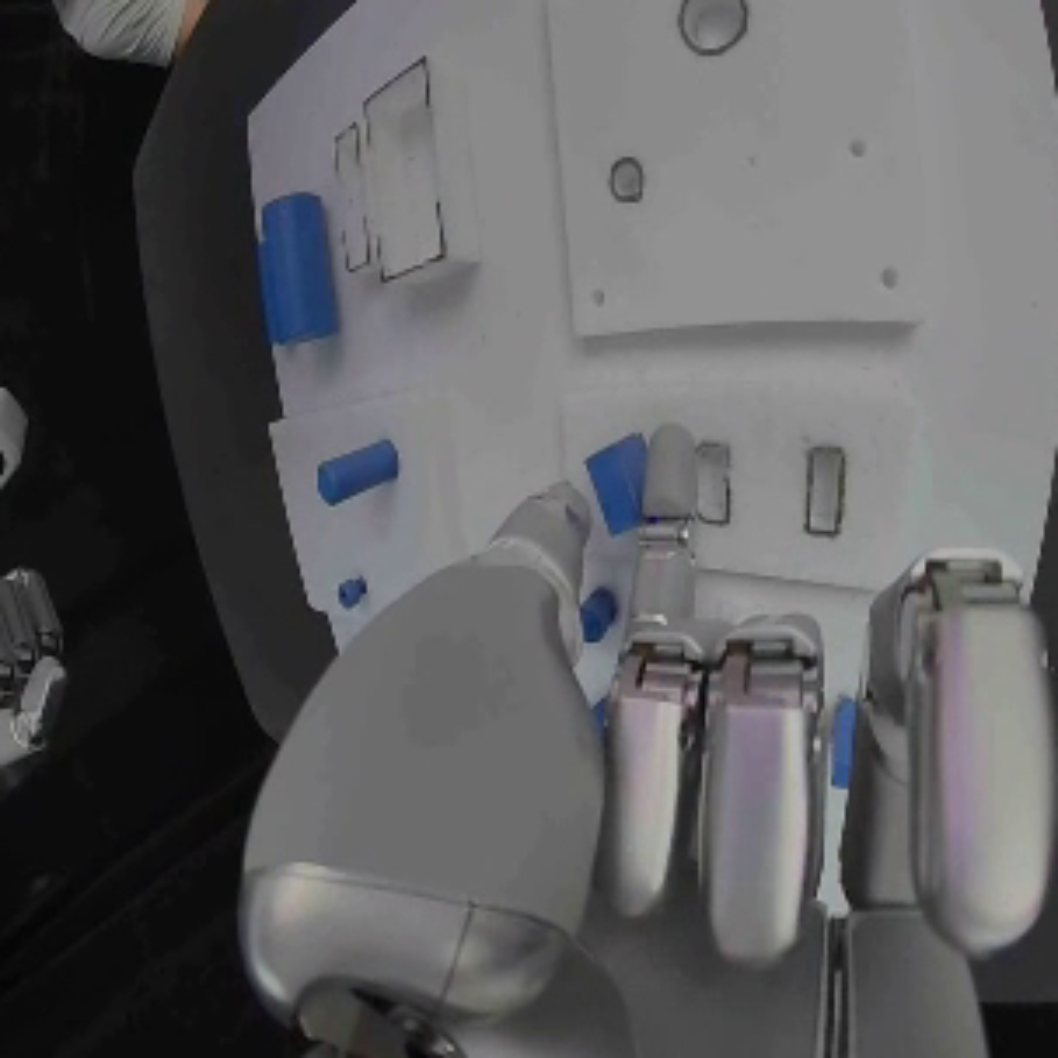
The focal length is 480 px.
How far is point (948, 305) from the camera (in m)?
0.103
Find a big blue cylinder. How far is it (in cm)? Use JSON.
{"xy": [298, 291], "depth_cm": 19.2}
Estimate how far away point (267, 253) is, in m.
0.187
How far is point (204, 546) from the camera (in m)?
0.421
